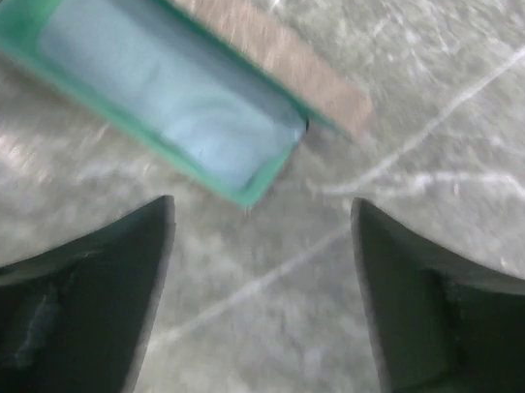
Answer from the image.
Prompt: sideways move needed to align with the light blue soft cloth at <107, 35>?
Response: 0.083 metres left

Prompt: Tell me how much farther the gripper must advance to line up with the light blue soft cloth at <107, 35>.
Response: 0.094 metres

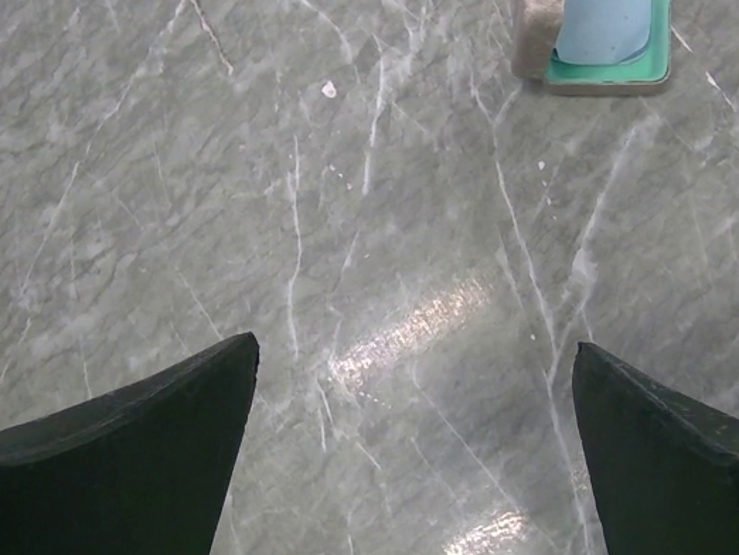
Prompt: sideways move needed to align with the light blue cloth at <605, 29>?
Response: 0.097 metres right

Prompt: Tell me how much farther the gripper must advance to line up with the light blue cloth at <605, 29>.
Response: 0.225 metres

